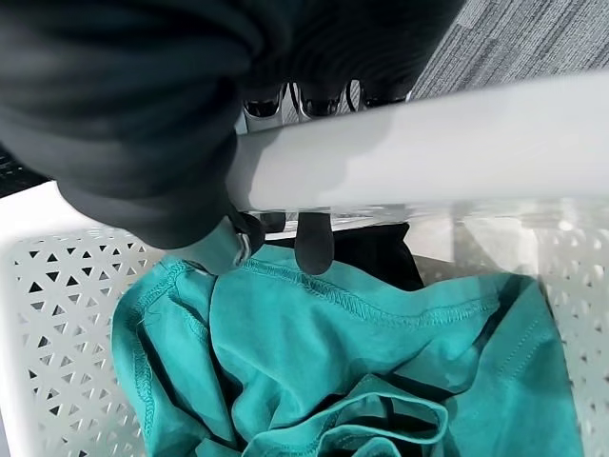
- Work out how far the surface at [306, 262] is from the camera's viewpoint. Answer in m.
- 0.116m
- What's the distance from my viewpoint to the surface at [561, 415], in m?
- 0.140m
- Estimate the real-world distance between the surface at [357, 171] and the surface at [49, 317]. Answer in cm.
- 17.0cm
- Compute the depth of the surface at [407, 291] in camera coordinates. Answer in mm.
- 167mm
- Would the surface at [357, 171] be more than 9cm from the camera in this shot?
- nope
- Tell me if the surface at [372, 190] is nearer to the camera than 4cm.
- nope
